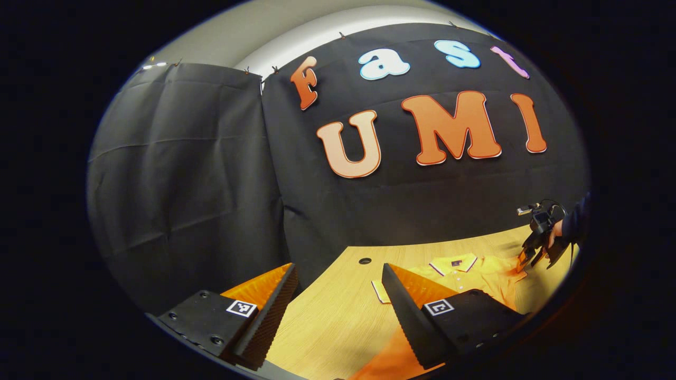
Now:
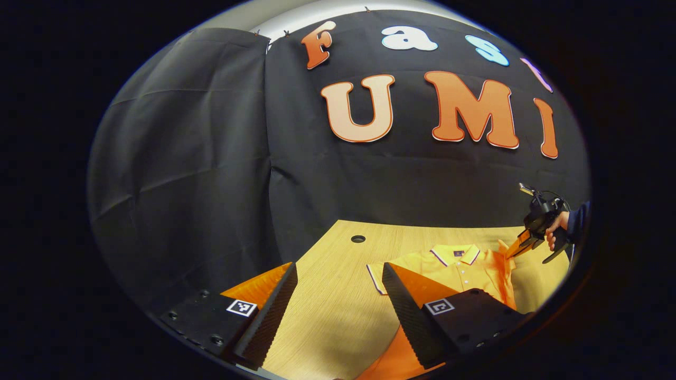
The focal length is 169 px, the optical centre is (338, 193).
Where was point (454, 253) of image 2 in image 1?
[452, 263]
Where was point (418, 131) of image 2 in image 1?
[404, 160]
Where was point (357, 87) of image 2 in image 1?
[346, 126]
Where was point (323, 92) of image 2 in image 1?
[318, 133]
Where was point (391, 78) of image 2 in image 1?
[373, 113]
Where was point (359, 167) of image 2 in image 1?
[359, 199]
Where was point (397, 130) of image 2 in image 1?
[386, 162]
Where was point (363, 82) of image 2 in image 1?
[350, 121]
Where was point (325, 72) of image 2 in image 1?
[316, 112]
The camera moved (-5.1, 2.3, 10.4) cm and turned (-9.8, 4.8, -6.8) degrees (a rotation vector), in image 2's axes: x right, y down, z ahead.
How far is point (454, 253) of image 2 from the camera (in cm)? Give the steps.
Match in image 1: (452, 263)
Lens distortion: too large to triangulate
Depth by eye ≈ 43.4 cm
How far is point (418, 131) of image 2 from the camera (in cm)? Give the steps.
Match in image 1: (404, 160)
Lens distortion: too large to triangulate
Depth by eye ≈ 51.8 cm
